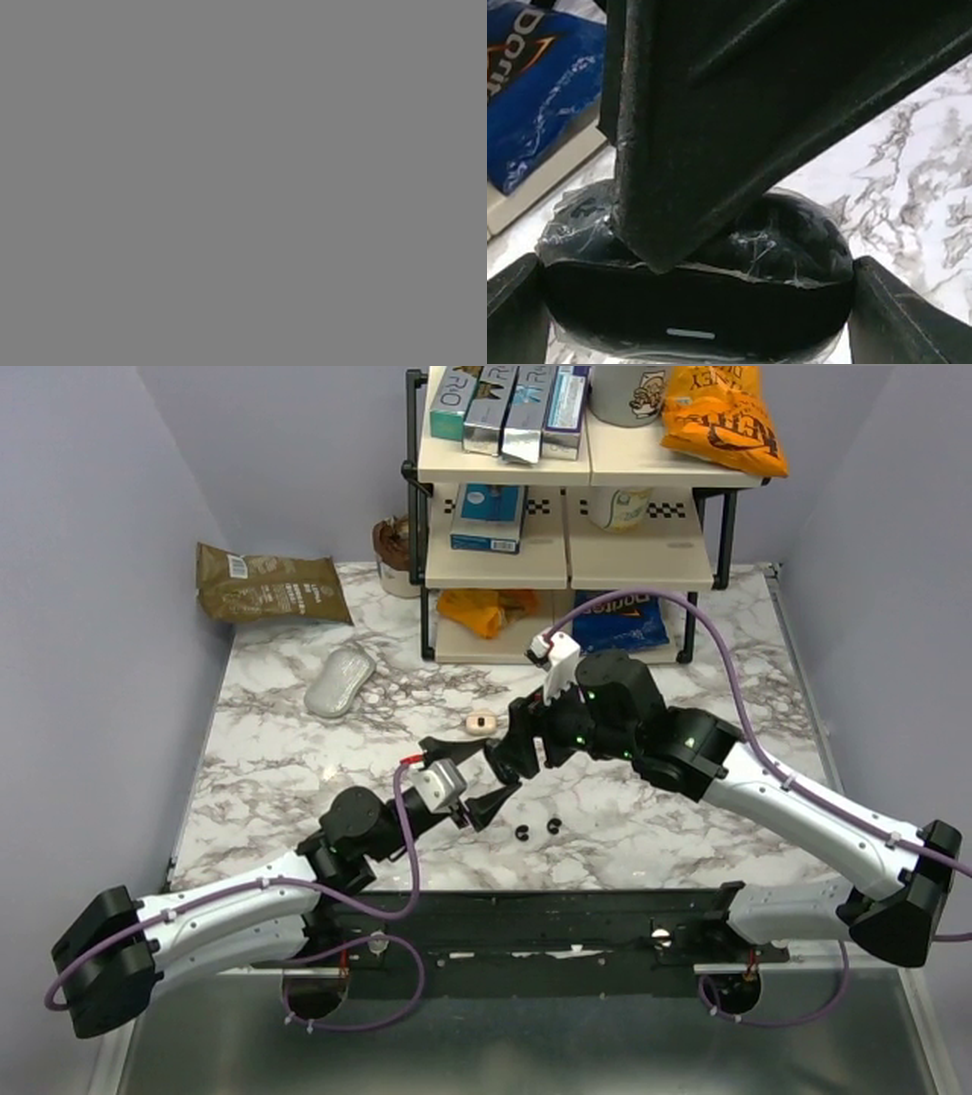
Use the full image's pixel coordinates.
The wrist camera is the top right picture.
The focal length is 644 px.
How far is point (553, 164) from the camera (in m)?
0.54
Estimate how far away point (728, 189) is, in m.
0.12
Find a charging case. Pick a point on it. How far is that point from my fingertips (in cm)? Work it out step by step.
Where the fingertips would meet: at (701, 274), depth: about 14.9 cm
Charging case: at (694, 314), depth: about 12.9 cm
Ahead = object depth - fingertip depth = 12.9 - 14.9 = -2.0 cm
Right of the fingertips: about -0.1 cm
Down from the fingertips: about 0.5 cm
Straight-line distance = sqrt(ahead^2 + right^2 + down^2) = sqrt((-2.0)^2 + (-0.1)^2 + 0.5^2) = 2.1 cm
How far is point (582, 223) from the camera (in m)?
0.13
